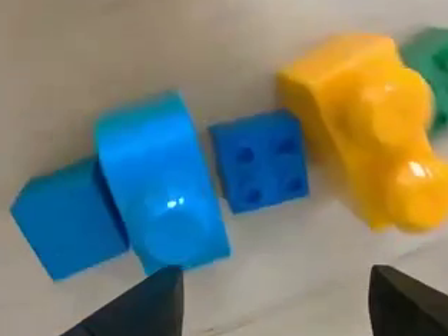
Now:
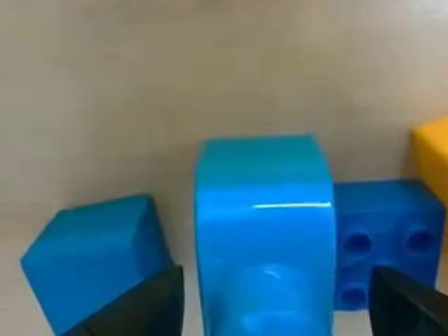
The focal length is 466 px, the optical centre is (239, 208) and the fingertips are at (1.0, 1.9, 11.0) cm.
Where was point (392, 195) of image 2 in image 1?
[267, 120]
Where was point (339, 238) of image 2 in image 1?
[221, 151]
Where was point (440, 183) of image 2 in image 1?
[298, 101]
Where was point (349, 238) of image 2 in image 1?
[239, 151]
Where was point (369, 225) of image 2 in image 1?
[252, 141]
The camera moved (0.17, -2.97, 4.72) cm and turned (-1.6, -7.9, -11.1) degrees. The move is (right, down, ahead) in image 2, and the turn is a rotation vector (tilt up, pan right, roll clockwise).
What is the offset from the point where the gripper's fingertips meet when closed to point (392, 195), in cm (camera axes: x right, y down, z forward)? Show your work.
Match in image 1: (267, 120)
Lens distortion: small
Without the rotation = (267, 120) rotated by (1.6, 7.9, 11.1) degrees = (351, 118)
Disparity in y = 118 − 195 = -77 px
Pixels from centre = 118 − 208 = -90 px
Depth = (focal length × move down − pixels from centre × move ahead) / disparity = (466 × (-2.97) − (-90) × 4.72) / (-77) = (-1384.02 − (-424.8)) / (-77) = -959.22 / (-77) = 12.5 cm
Right of the camera = (x − centre x) × depth / focal length = (392 − 239) × 12.5 / 466 = 4.1 cm
Down from the camera = (y − centre y) × depth / focal length = (195 − 208) × 12.5 / 466 = -0.3 cm
From the fingertips = (right, down, depth) − fingertips = (4.1, -0.3, 12.5) − (1.0, 1.9, 11.0) = (3.1, -2.2, 1.5) cm
Between the fingers? no
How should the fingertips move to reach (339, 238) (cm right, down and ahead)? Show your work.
Match in image 1: (221, 151)
Lens distortion: small
Without the rotation = (221, 151) rotated by (1.6, 7.9, 11.1) degrees = (298, 141)
Disparity in y = 141 − 238 = -97 px
Pixels from centre = 141 − 208 = -67 px
Depth = (focal length × move down − pixels from centre × move ahead) / disparity = (466 × (-2.97) − (-67) × 4.72) / (-97) = (-1384.02 − (-316.24)) / (-97) = -1067.78 / (-97) = 11.0 cm
Right of the camera = (x − centre x) × depth / focal length = (339 − 239) × 11.0 / 466 = 2.4 cm
Down from the camera = (y − centre y) × depth / focal length = (238 − 208) × 11.0 / 466 = 0.7 cm
From the fingertips = (right, down, depth) − fingertips = (2.4, 0.7, 11.0) − (1.0, 1.9, 11.0) = (1.4, -1.2, 0.0) cm
Between the fingers? maybe
